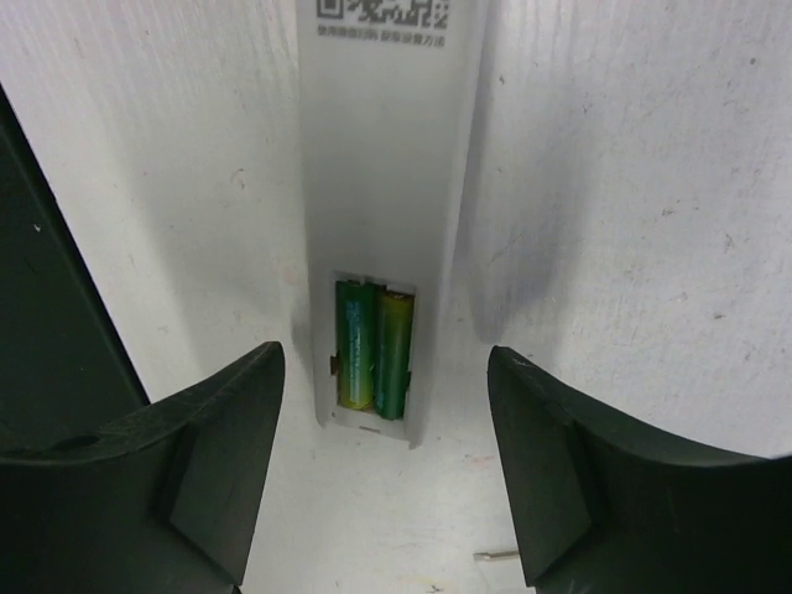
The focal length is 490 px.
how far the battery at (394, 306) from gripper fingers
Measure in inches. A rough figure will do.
About 1 in
